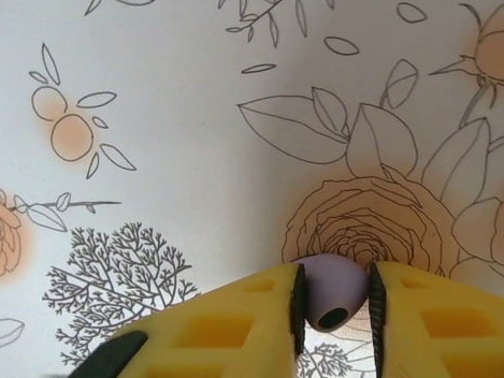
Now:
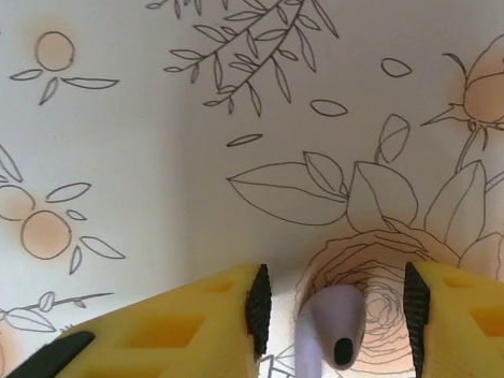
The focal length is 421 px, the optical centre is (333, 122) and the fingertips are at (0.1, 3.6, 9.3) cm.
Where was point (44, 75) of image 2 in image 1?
out of view
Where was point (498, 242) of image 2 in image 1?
[496, 208]
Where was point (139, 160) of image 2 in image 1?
[161, 77]
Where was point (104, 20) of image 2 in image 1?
out of view
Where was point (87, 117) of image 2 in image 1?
[123, 31]
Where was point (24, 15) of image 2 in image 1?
out of view
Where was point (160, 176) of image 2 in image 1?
[178, 95]
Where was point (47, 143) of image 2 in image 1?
[86, 51]
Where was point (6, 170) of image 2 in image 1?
[49, 72]
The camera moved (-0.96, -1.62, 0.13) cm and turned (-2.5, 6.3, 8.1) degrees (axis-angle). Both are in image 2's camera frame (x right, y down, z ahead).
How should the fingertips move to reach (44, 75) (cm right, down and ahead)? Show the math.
Same point in image 1: out of view, so can't triangulate
Depth by eye ~ 8.6 cm
Right of the camera = (x - centre x) * depth / focal length = (44 - 333) * 8.6 / 421 = -5.9 cm
Down from the camera = (y - centre y) * depth / focal length = (75 - 122) * 8.6 / 421 = -1.0 cm
From the fingertips = (right, down, depth) - fingertips = (-5.9, -1.0, 8.6) - (0.1, 3.6, 9.3) = (-6.0, -4.6, -0.7) cm
Between the fingers? no
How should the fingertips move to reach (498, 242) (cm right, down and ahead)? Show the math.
Same point in image 1: (496, 208)
Lens distortion: small
With the camera's turn undone = (496, 208) rotated by (2.5, -6.3, -8.1) degrees = (453, 167)
Disparity in y = 167 - 242 = -75 px
Pixels from centre = 167 - 122 = 45 px
Depth = (focal length * move down - pixels from centre * move ahead) / disparity = (421 * (-1.62) - 45 * 0.13) / (-75) = (-682.02 - 5.85) / (-75) = -687.87 / (-75) = 9.2 cm
Right of the camera = (x - centre x) * depth / focal length = (498 - 333) * 9.2 / 421 = 3.6 cm
Down from the camera = (y - centre y) * depth / focal length = (242 - 122) * 9.2 / 421 = 2.6 cm
From the fingertips = (right, down, depth) - fingertips = (3.6, 2.6, 9.2) - (0.1, 3.6, 9.3) = (3.5, -1.0, -0.1) cm
Between the fingers? maybe
